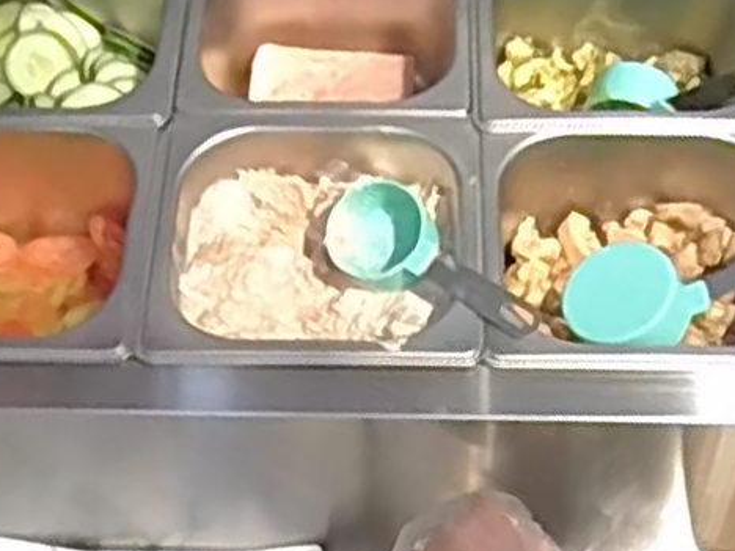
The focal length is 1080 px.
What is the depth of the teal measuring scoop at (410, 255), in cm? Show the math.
Edges: (358, 180), (514, 337)
Real span ≈ 11.7 cm
Span in the image = √((514 − 358)² + (337 − 180)²) = 221 px
Distance = focal length × real span / span in the image = 1080 × 11.7 / 221 = 57.2 cm
